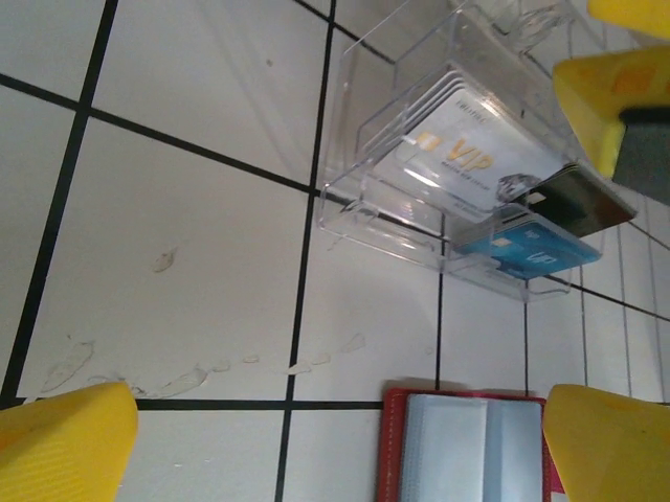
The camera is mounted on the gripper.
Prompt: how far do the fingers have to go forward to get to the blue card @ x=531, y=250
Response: 0.161 metres

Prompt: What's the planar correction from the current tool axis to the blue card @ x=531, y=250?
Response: right 0.120 metres, down 0.039 metres

